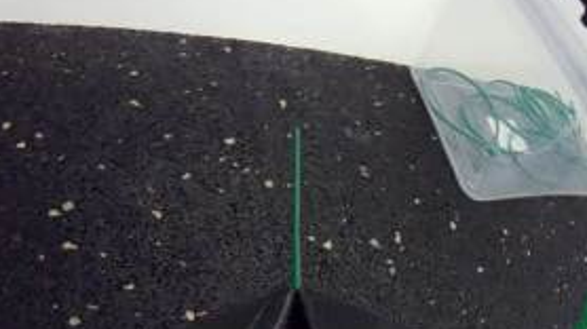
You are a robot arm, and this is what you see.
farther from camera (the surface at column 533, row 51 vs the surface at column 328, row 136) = The surface at column 328, row 136.
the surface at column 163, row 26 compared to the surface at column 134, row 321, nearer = The surface at column 134, row 321.
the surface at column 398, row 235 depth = 29.6cm.
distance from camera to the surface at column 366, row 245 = 28.4cm.
